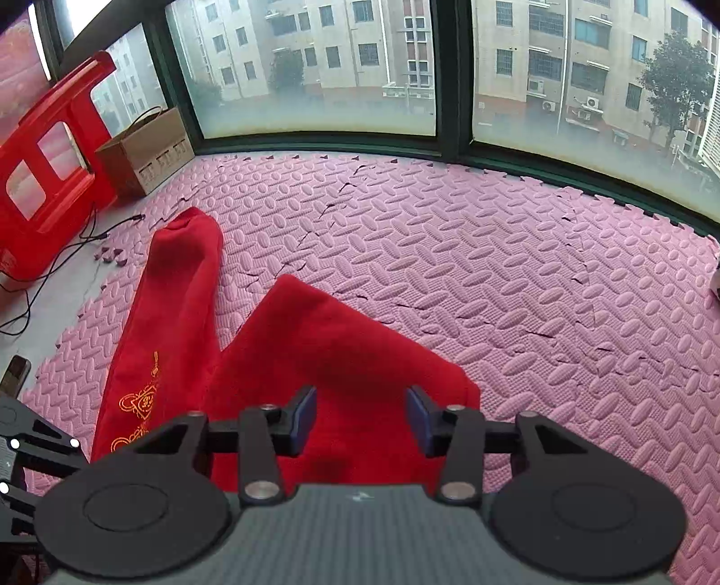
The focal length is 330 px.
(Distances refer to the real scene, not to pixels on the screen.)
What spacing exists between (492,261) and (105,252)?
0.598 metres

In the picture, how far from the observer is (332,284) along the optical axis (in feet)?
1.023

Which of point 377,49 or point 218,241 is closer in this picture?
point 218,241

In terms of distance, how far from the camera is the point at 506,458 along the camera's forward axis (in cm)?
18.4

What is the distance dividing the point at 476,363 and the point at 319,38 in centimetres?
54.9

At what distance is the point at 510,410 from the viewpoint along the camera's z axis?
210 millimetres

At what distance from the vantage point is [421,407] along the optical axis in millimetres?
102

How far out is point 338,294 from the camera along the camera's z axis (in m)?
0.305

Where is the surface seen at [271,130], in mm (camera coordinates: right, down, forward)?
(-183, -375, 606)

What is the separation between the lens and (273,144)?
0.572 metres

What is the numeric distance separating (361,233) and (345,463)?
10.16 inches

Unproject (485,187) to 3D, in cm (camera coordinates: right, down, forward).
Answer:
(16.7, -16.3, 39.8)

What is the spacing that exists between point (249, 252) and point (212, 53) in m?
0.513

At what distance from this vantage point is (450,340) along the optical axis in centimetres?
25.9

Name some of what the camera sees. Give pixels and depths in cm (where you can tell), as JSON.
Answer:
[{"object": "black cable", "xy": [68, 243]}, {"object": "embroidery", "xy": [140, 405], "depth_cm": 23.5}, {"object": "cardboard box", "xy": [144, 153], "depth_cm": 53.4}, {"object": "red plastic stool", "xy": [41, 167]}, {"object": "garment", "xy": [176, 288], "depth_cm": 32.4}]

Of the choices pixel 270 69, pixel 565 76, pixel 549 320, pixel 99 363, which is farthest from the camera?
pixel 270 69

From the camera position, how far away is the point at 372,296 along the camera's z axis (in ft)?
0.974

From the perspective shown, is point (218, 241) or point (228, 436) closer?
point (228, 436)
